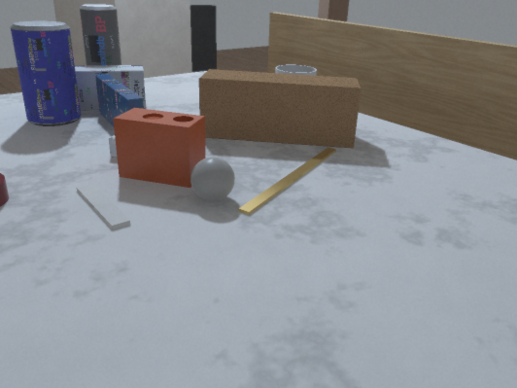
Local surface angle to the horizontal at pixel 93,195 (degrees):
1°
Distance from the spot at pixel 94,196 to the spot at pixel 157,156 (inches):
2.7 inches
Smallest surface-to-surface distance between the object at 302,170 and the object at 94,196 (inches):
3.6 inches
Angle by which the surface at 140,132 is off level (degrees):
90°
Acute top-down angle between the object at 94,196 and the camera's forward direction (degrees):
38°
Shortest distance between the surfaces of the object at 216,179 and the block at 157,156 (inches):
0.5 inches
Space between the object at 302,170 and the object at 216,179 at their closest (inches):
0.7 inches
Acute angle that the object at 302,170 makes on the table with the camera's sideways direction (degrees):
58°
